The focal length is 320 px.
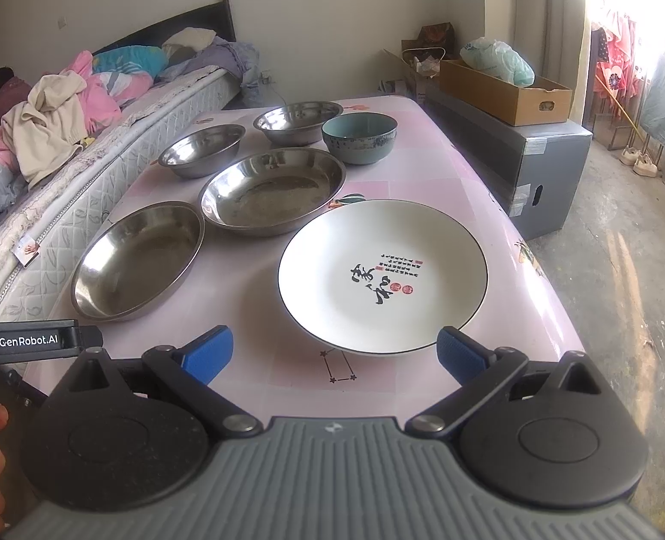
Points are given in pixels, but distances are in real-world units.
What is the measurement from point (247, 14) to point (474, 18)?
1.349m

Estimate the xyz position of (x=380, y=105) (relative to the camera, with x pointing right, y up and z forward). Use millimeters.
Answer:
(112, 379, 667)

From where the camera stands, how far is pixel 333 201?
0.408 meters

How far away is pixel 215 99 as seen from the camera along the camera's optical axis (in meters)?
1.410

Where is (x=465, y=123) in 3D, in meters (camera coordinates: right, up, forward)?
(0.445, 0.486, 0.924)

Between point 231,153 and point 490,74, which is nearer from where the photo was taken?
point 231,153

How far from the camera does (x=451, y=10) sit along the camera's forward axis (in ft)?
4.218

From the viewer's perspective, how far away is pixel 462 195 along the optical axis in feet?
1.284

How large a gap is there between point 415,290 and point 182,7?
228.0 cm

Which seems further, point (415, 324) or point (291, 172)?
point (291, 172)

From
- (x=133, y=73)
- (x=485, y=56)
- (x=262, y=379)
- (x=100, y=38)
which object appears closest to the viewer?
(x=262, y=379)

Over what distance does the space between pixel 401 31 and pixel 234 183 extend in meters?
1.818

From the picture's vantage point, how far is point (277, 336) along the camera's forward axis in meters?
0.276

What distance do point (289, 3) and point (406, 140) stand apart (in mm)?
1704

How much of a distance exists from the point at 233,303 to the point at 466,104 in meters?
0.965

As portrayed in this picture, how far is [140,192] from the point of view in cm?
50.3

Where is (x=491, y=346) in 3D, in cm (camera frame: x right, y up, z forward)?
(13.6, -6.7, 24.5)

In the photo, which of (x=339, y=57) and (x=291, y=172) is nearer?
(x=291, y=172)

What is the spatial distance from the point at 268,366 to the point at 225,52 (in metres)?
1.813

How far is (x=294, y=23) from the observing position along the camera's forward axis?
153.4 centimetres

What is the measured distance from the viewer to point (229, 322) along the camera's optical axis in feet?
0.959

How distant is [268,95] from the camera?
189.3 cm

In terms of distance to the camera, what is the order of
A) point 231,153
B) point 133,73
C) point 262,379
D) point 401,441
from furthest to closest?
point 133,73
point 231,153
point 262,379
point 401,441
